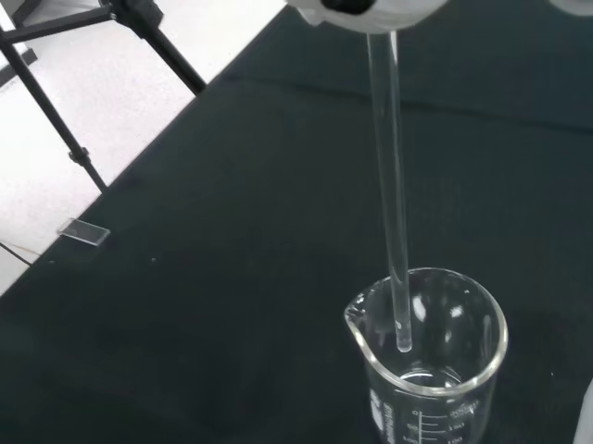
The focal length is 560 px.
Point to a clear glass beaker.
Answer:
(432, 356)

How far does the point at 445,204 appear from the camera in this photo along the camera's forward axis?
44.2cm

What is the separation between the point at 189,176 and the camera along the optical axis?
20.27 inches

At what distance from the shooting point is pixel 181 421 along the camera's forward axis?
1.157 feet

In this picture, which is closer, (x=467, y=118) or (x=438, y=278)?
(x=438, y=278)

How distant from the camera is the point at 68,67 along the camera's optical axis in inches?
82.88

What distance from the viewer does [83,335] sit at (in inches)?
16.15

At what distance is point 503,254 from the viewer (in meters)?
0.401

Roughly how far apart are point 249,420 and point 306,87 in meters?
0.353

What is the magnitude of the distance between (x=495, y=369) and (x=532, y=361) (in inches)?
4.56

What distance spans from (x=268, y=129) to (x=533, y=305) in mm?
289

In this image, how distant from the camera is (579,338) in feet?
1.147

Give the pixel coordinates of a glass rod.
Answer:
[389,176]

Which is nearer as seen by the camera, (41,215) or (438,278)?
(438,278)

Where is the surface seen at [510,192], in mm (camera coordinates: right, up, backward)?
(163, 23, -440)

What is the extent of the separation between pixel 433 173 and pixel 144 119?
149.1 cm

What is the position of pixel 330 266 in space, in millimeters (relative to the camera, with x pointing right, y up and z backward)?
(23, -33, -418)

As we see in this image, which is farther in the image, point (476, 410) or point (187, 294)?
point (187, 294)

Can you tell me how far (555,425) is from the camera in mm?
316
